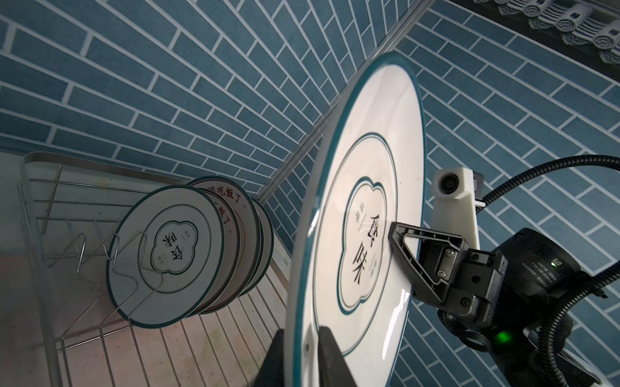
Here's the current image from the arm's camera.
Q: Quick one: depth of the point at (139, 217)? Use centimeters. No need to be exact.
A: About 33cm.
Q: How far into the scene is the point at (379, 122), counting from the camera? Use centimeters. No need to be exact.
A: About 13cm.
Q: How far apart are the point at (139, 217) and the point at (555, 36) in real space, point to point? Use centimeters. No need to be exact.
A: About 94cm.
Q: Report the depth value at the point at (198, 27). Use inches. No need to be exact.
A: About 15in.
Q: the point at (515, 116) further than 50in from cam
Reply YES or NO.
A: NO.
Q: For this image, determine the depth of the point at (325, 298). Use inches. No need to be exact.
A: About 4in.
